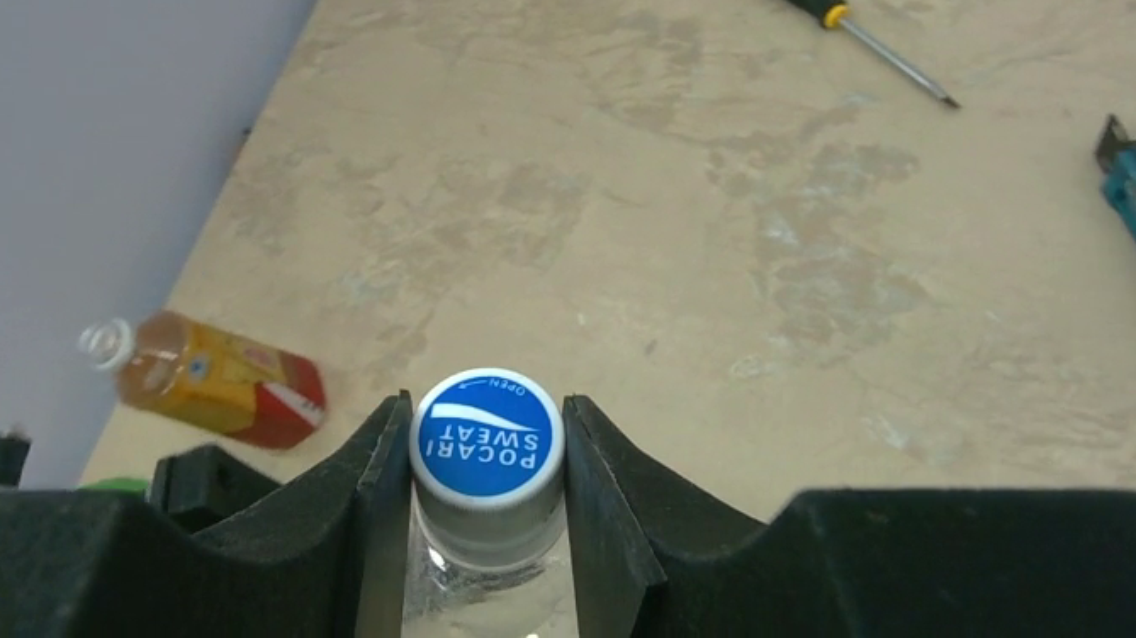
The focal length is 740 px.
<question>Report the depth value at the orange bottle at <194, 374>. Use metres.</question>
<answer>0.465</answer>
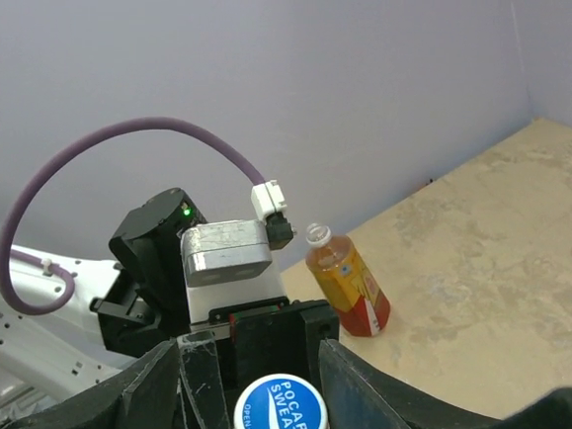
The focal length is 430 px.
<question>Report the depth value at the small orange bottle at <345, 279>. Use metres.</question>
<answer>0.536</answer>
